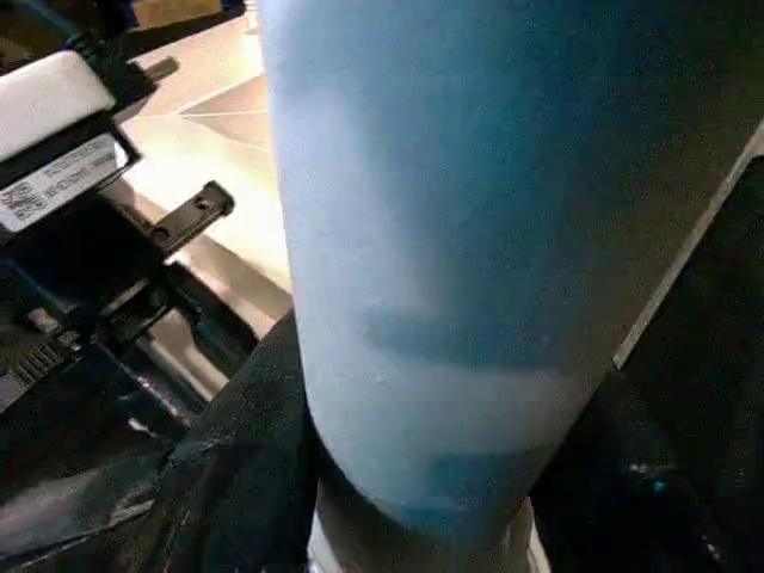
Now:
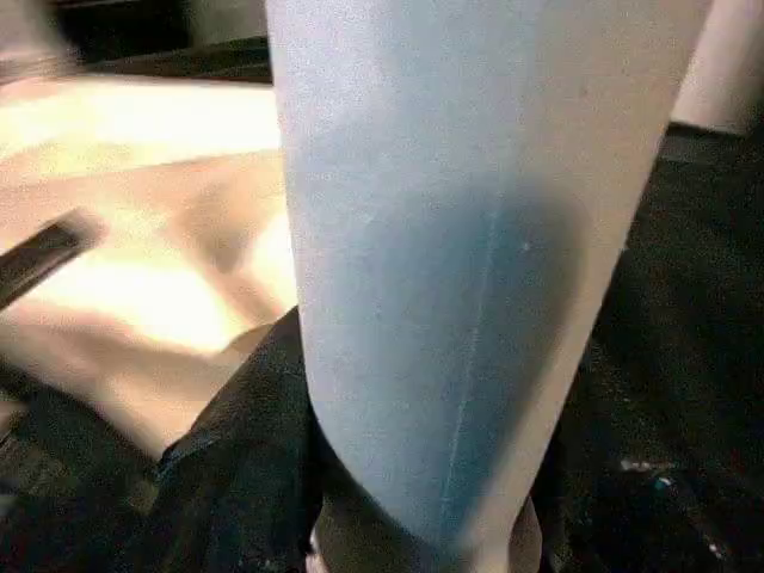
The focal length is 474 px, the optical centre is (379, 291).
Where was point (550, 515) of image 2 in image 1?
on the gripper
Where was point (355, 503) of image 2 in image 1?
on the gripper
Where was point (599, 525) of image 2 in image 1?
on the gripper
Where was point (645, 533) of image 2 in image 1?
on the gripper
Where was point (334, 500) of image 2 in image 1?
on the gripper
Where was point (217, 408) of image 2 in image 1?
on the gripper
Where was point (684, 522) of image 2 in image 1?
on the gripper
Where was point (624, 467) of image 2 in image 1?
on the gripper
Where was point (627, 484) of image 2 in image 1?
on the gripper
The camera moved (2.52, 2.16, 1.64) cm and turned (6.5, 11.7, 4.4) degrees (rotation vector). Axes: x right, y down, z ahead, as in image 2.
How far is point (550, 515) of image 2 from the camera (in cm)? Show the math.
In image 1: it moves with the camera, so can't triangulate
Depth by eye: about 6.9 cm
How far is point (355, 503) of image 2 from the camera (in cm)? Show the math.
In image 1: it moves with the camera, so can't triangulate
Depth by eye: about 7.4 cm
